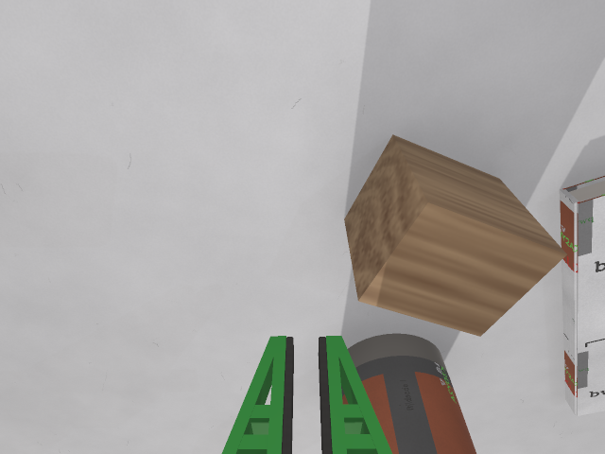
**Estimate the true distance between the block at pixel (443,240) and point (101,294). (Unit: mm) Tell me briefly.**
Approximately 173 millimetres.

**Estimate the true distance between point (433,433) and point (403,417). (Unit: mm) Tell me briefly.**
Approximately 14 millimetres.

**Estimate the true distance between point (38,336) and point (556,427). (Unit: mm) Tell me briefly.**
Approximately 361 millimetres.

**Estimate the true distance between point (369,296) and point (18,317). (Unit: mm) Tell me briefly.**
Approximately 198 millimetres.

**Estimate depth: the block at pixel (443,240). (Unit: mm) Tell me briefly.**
117 millimetres, roughly.

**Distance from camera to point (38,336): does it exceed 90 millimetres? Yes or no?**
yes

